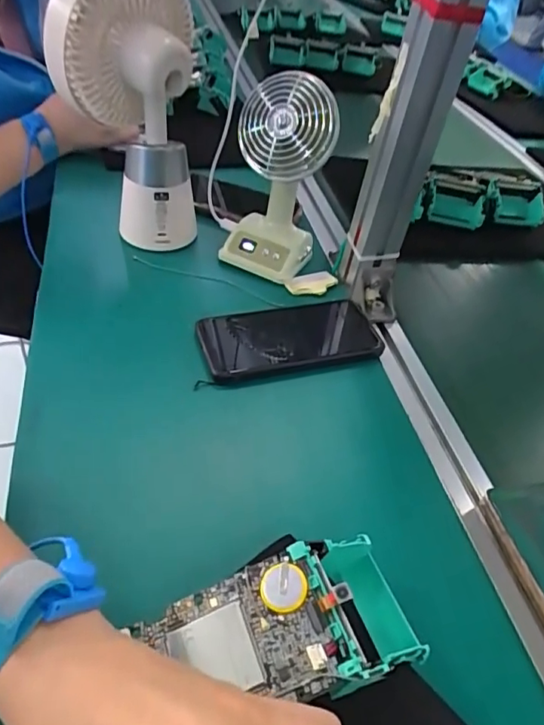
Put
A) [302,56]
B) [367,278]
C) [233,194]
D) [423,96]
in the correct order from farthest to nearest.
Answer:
[302,56]
[233,194]
[367,278]
[423,96]

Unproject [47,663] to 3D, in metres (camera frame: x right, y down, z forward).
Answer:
(-0.081, 0.109, 0.190)

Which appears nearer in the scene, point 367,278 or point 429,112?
point 429,112

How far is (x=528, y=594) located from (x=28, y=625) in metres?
0.29

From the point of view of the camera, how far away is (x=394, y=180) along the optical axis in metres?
0.47

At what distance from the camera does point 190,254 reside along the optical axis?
0.58m

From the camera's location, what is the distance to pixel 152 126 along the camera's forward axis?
537 mm

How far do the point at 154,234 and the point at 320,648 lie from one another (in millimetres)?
431

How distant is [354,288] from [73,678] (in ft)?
1.41

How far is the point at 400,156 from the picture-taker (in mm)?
448

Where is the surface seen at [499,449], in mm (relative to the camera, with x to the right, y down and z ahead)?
(344, 131, 797)

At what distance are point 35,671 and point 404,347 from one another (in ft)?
1.45

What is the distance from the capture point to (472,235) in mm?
688

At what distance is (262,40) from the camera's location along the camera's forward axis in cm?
108.4

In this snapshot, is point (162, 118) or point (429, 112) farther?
point (162, 118)

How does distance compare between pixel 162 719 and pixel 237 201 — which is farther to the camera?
pixel 237 201

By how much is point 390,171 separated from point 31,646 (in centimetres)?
42.9

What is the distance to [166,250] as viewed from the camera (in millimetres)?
563

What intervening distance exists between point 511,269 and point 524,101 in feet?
2.35

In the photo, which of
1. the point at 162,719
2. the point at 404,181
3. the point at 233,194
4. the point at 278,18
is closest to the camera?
the point at 162,719

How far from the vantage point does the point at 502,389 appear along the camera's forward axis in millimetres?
771

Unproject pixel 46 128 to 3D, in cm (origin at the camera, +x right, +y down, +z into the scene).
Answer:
(-27.6, -28.7, 64.3)

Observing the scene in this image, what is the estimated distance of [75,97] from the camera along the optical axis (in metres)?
0.46
